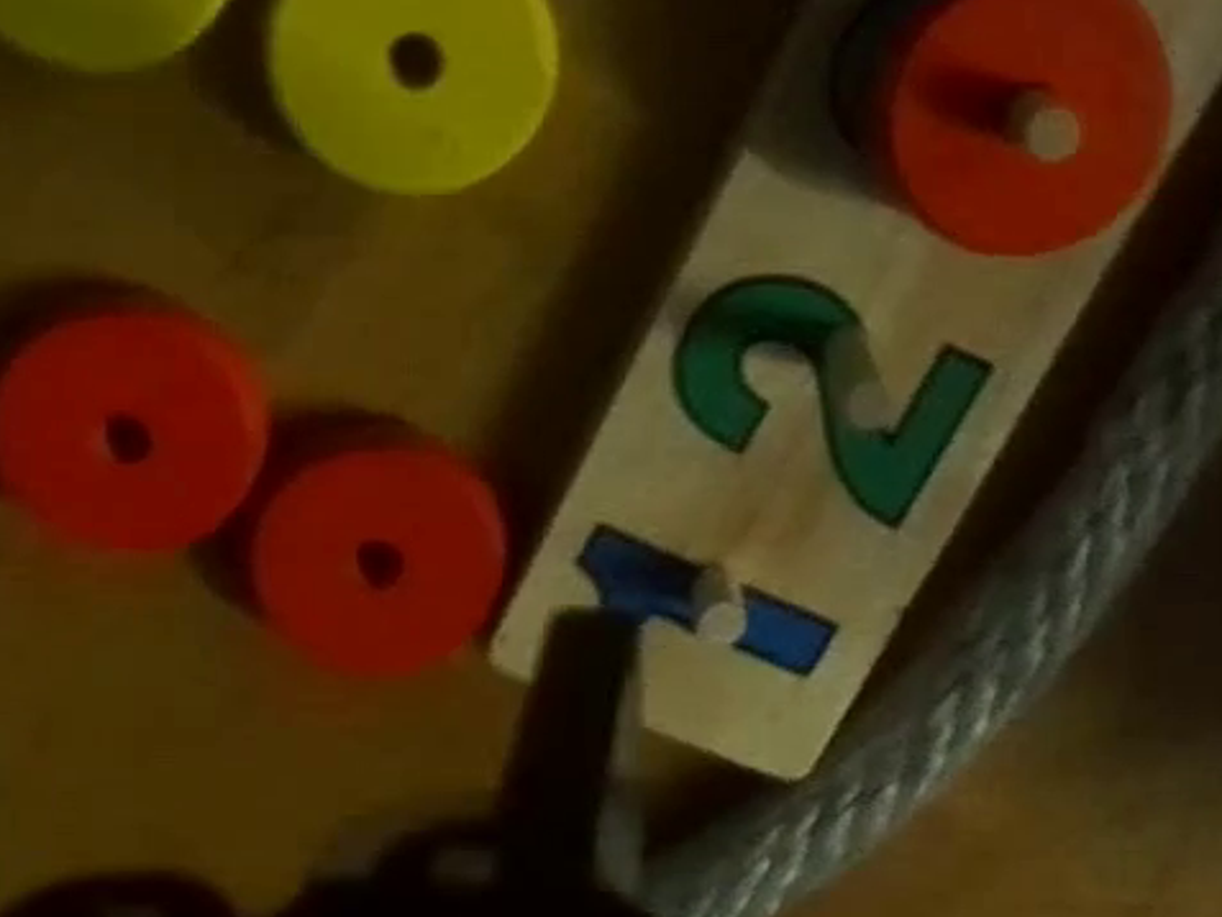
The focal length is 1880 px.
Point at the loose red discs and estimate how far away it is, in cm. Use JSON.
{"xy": [124, 380], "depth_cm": 25.4}
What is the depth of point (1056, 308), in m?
0.26
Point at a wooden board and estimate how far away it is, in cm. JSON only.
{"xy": [828, 229], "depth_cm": 25.4}
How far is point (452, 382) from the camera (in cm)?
26.7
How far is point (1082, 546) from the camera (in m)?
0.27
